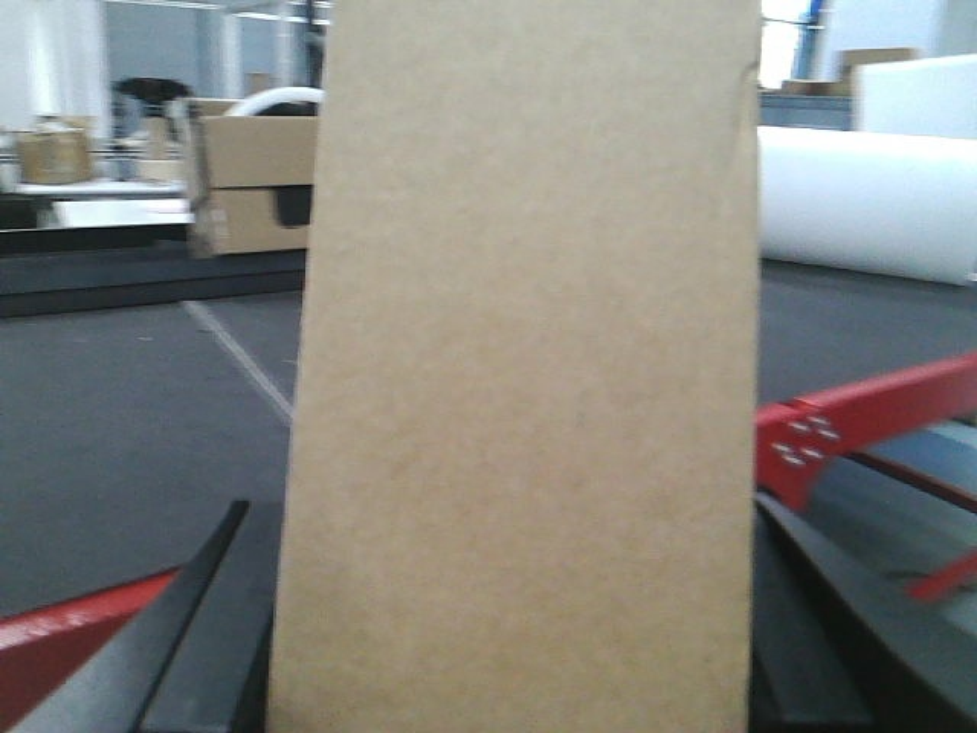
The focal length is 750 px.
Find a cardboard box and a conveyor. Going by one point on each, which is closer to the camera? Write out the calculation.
Cardboard box: at (519, 306), depth ≈ 8.4 cm
Conveyor: at (139, 414), depth ≈ 90.3 cm
Depths: 8.4 < 90.3
Closer: cardboard box
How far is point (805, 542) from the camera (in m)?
0.09
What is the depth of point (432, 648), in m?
0.08
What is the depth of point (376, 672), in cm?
8.2
